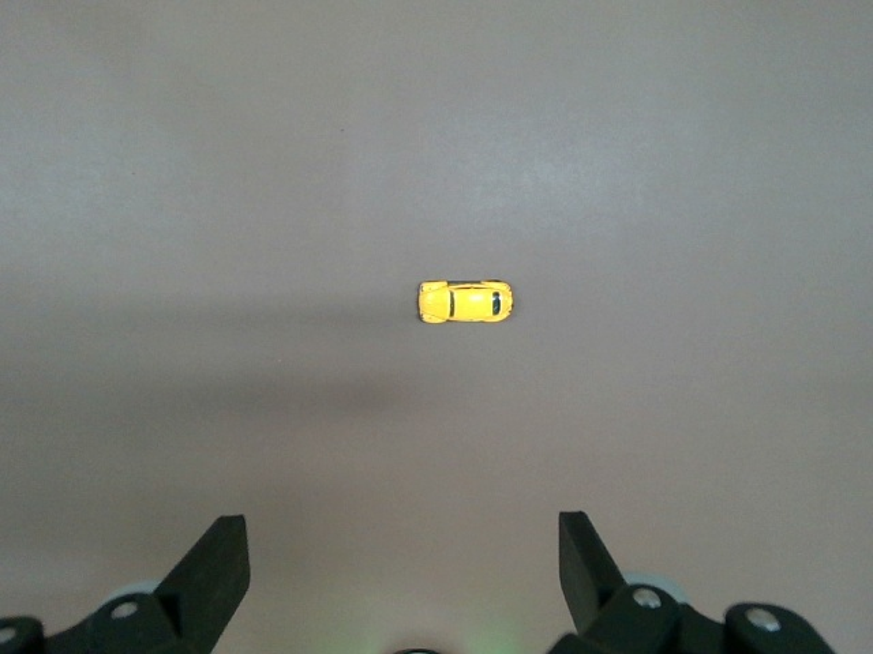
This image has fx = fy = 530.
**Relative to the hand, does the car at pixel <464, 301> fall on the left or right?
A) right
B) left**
A) right

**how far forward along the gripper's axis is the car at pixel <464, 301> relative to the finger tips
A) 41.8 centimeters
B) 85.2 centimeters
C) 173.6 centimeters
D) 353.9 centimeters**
A) 41.8 centimeters

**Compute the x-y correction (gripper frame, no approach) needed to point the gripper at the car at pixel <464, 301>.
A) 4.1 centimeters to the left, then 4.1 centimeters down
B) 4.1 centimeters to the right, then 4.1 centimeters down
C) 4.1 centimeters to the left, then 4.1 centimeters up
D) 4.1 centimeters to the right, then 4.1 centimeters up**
D) 4.1 centimeters to the right, then 4.1 centimeters up

